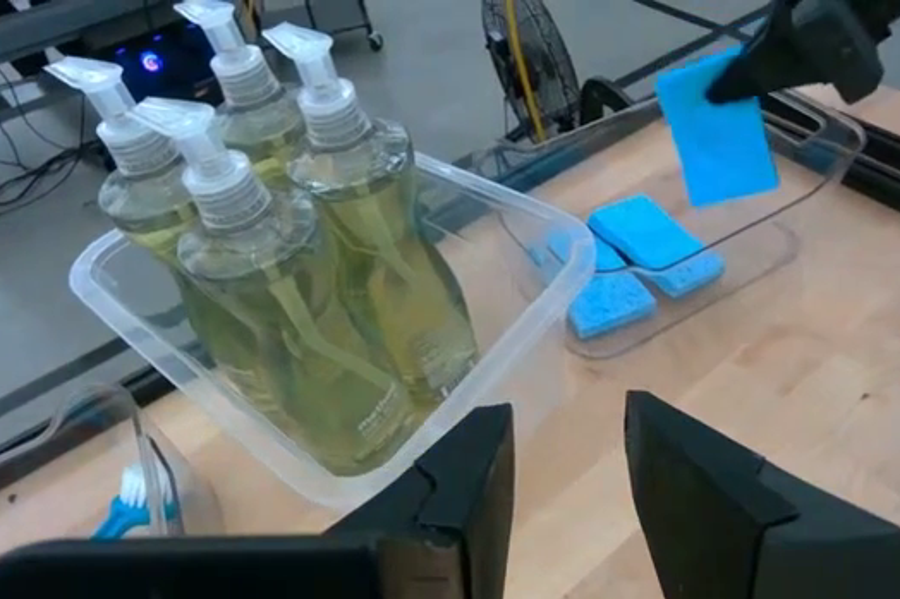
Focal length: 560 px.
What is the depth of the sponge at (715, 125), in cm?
39.5
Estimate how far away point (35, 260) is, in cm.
194.3
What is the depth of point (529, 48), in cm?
150.0
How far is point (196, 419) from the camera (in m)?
0.414
